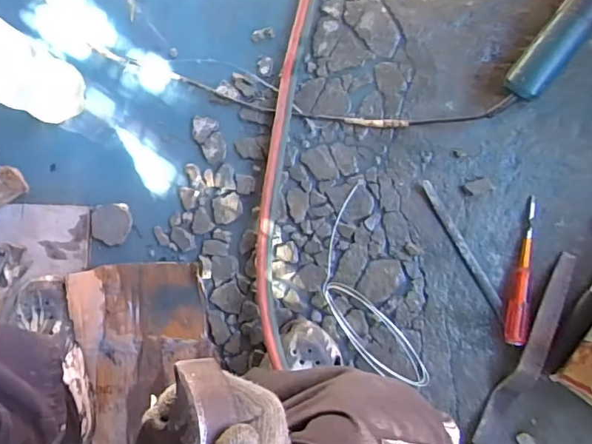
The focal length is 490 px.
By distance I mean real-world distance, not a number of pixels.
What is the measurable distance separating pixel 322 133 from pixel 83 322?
1.463 feet

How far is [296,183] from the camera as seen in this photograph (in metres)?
0.731

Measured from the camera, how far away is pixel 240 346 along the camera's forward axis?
72.8 cm

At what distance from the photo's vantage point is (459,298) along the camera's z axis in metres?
0.715

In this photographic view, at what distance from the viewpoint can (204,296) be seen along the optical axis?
0.735 meters

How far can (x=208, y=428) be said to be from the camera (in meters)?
0.243

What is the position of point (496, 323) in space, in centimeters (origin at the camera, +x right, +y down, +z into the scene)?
(27.5, 14.0, 71.0)

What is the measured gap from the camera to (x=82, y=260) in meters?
0.740

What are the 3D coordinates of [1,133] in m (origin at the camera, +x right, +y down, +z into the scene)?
(-0.484, -0.145, 0.772)

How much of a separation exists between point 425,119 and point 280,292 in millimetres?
326

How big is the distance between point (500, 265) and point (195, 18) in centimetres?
58.2

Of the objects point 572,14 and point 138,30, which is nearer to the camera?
point 572,14

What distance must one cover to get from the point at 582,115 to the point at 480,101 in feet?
0.449

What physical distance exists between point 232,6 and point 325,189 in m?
0.321

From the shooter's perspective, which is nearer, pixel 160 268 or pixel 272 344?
pixel 272 344

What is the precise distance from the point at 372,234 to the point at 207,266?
0.807 ft

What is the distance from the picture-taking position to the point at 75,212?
2.433 ft

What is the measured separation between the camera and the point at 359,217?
2.366ft

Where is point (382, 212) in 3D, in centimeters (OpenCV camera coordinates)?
(12.2, -1.4, 72.1)

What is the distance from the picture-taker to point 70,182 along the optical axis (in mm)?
772

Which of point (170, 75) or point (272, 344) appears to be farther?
point (170, 75)
